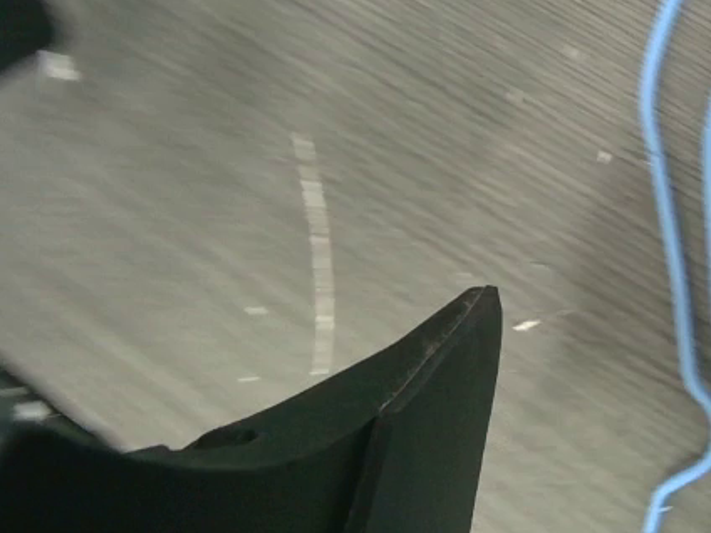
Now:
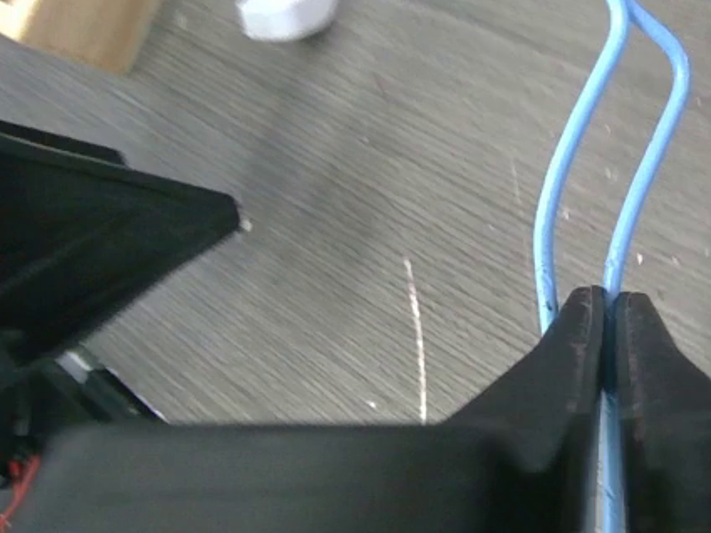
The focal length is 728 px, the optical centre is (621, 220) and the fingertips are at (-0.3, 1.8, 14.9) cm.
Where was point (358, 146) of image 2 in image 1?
out of view
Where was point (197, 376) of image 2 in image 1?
[0, 266]
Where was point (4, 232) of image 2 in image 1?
out of view
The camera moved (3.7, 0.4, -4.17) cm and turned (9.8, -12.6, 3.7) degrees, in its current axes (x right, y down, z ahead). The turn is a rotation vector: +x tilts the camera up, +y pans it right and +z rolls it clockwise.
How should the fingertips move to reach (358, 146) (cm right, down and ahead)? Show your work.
Same point in image 1: out of view, so can't triangulate
Depth by eye ≈ 31.7 cm
Right of the camera = (x - centre x) * depth / focal length = (358 - 621) * 31.7 / 728 = -11.5 cm
Down from the camera = (y - centre y) * depth / focal length = (146 - 220) * 31.7 / 728 = -3.2 cm
Offset = (right, down, depth) - fingertips = (-11.5, -3.2, 31.7) - (-0.3, 1.8, 14.9) = (-11.2, -5.0, 16.8) cm
Between the fingers? no
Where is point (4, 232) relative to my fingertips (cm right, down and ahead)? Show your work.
Same point in image 1: out of view, so can't triangulate
Depth by eye ≈ 18.6 cm
Right of the camera ≈ -16.0 cm
Down from the camera ≈ 0.3 cm
Offset = (right, down, depth) - fingertips = (-16.0, 0.3, 18.6) - (-0.3, 1.8, 14.9) = (-15.7, -1.5, 3.7) cm
Between the fingers? no
